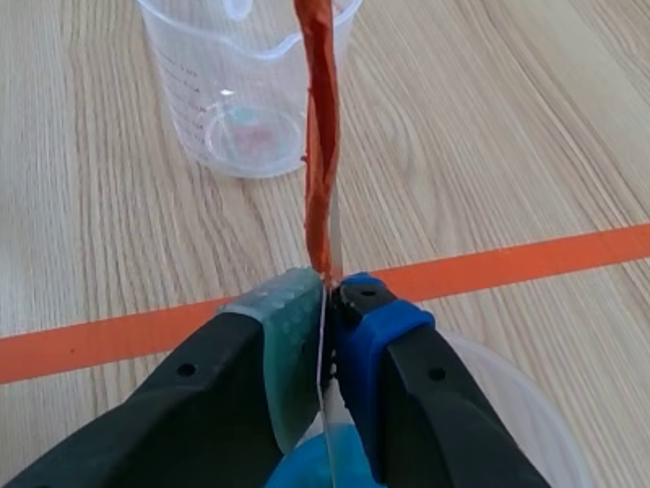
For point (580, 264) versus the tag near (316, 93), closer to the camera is the tag near (316, 93).
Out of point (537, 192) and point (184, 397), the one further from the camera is point (537, 192).
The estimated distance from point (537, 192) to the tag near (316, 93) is 24.4 cm.
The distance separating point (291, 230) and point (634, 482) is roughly 18.2 cm.
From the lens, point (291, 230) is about 30.0 cm away.
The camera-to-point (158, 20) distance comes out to 24.5 cm.
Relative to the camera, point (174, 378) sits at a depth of 8.8 cm.
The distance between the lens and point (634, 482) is 23.3 cm.
